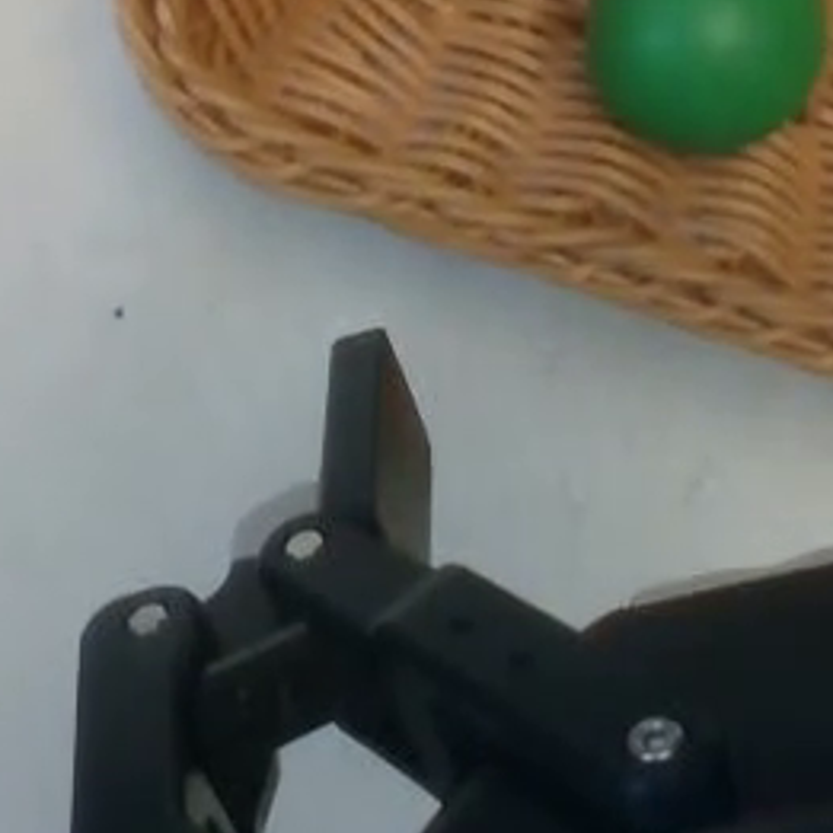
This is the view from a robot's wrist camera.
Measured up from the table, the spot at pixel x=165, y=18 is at 59 mm.
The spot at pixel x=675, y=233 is 50 mm above the table.
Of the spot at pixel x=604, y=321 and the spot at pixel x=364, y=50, the spot at pixel x=364, y=50 is higher.
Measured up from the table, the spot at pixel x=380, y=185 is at 56 mm.
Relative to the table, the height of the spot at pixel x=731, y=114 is 43 mm.
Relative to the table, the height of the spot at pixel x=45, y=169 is 0 mm.
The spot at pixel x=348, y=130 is 49 mm above the table.
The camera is 393 mm above the table.
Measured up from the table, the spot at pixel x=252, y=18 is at 43 mm.
